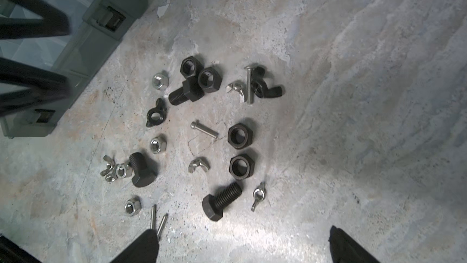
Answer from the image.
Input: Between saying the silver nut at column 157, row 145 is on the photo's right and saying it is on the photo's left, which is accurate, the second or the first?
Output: the second
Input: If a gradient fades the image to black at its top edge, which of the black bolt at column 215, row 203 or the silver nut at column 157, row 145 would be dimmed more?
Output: the silver nut
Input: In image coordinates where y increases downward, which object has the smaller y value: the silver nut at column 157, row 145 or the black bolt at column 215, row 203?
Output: the silver nut
